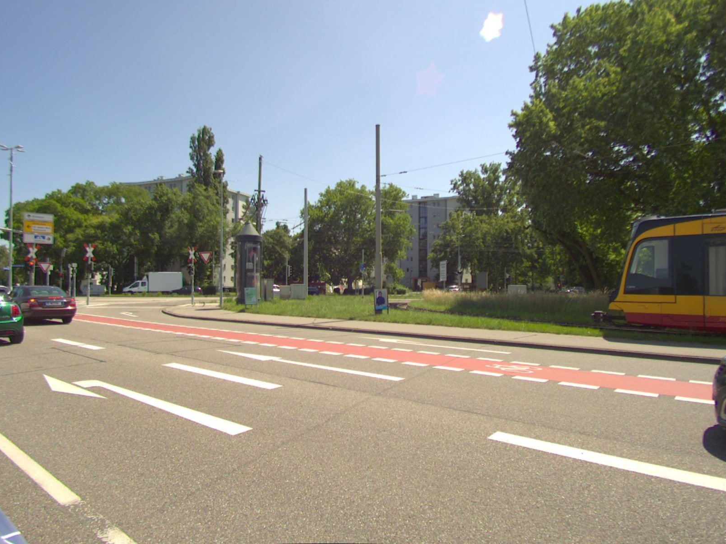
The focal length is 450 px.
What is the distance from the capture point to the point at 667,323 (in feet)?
42.5

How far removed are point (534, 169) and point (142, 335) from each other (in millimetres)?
21172

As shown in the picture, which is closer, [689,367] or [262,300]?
[689,367]

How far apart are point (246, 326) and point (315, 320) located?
2915mm

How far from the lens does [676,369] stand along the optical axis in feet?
28.4

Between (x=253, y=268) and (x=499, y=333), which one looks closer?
(x=499, y=333)

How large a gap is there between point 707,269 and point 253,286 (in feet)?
71.9

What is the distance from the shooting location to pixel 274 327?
17343mm

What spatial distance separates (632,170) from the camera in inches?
999

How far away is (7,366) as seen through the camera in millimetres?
7697

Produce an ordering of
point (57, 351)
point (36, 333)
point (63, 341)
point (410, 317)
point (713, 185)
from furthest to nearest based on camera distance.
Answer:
point (713, 185), point (410, 317), point (36, 333), point (63, 341), point (57, 351)

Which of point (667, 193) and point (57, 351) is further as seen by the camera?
point (667, 193)

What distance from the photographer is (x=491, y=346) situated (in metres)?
12.2

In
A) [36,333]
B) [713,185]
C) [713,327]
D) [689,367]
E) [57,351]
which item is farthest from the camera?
[713,185]

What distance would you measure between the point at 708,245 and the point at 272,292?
24.2 m

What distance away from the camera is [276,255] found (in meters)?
74.1

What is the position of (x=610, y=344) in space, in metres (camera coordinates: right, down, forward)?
(6.05, 1.73, 11.54)

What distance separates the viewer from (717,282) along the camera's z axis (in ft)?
40.4

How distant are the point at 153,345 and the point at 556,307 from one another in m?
16.3

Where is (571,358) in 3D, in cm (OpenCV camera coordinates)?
(438, 177, 990)

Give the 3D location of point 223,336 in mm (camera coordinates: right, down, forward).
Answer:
(-4174, 1865, 13221)

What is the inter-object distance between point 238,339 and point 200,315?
11658 mm

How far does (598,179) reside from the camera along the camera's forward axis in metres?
30.9
